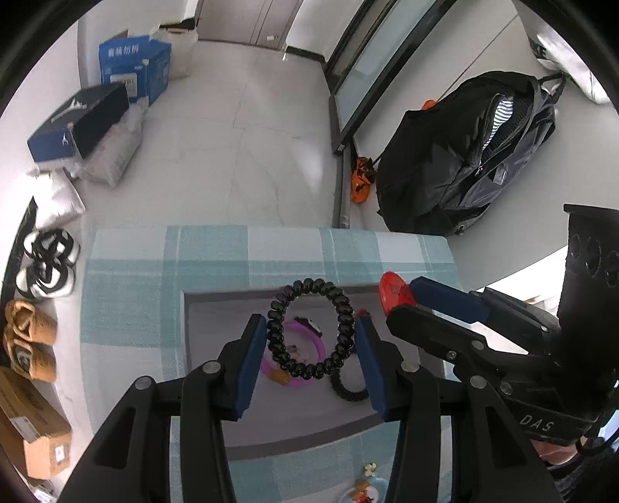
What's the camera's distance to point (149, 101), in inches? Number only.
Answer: 28.0
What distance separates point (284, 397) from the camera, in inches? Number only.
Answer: 6.4
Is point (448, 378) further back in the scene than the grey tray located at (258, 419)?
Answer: yep
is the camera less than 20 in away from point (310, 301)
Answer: yep
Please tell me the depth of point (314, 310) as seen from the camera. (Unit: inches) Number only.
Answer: 7.9
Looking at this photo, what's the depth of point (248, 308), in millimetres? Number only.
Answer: 161
